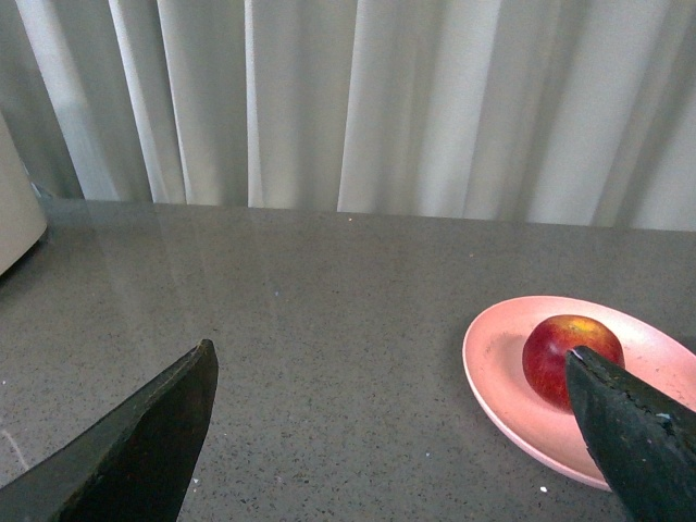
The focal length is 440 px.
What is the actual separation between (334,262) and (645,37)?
19.63 inches

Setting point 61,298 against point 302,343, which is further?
point 61,298

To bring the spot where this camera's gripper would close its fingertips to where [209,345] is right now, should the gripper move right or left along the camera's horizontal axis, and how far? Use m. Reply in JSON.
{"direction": "left", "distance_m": 0.041}

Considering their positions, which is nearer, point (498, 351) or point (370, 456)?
point (370, 456)

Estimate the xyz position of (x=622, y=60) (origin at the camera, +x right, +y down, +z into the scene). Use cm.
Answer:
(36.7, -27.7, 57.4)

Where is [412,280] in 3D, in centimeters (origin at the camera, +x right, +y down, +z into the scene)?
(8.4, 1.6, 56.2)

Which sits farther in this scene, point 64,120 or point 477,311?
point 64,120

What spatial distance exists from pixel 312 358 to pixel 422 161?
0.401 m

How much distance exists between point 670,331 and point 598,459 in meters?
0.495

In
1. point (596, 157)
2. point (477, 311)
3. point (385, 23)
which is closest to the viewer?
point (477, 311)

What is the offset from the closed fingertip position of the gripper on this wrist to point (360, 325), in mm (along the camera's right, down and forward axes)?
(6, 44, 382)

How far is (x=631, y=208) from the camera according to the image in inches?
27.82

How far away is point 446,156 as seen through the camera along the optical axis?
0.672m

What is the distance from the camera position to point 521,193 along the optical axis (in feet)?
2.340

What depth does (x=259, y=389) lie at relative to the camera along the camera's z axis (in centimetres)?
40.4

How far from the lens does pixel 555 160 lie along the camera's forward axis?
2.184 ft

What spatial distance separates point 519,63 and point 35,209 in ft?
2.344

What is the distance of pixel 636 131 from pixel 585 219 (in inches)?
5.77

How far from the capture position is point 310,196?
751mm

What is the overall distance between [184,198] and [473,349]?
573 millimetres

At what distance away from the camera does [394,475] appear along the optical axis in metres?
0.331

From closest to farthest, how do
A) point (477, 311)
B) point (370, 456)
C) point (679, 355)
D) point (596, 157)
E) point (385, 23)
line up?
point (370, 456) → point (679, 355) → point (477, 311) → point (385, 23) → point (596, 157)

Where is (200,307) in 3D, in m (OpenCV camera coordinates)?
(-0.174, 0.047, 0.514)

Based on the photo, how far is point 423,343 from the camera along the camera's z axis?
459mm

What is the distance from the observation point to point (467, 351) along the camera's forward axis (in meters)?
0.412

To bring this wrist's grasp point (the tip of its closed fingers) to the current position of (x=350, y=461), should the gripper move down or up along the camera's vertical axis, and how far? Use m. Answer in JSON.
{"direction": "down", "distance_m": 0.132}

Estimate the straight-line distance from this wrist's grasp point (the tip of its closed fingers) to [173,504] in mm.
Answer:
52
